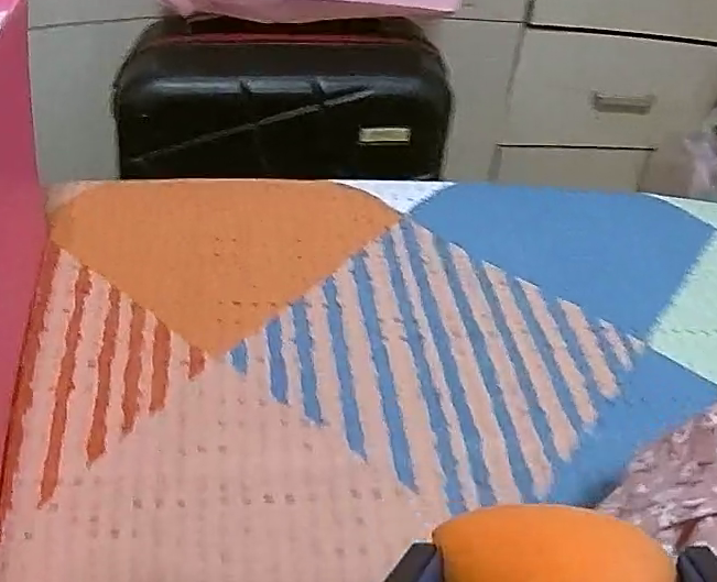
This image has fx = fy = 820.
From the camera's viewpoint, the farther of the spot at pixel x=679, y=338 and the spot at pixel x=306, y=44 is the spot at pixel x=306, y=44.
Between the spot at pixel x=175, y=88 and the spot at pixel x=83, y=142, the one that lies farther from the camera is the spot at pixel x=83, y=142.
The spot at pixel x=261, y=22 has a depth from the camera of 0.84 metres.
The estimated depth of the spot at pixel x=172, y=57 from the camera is 0.79 metres.
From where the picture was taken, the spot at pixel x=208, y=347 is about 0.28 metres away.
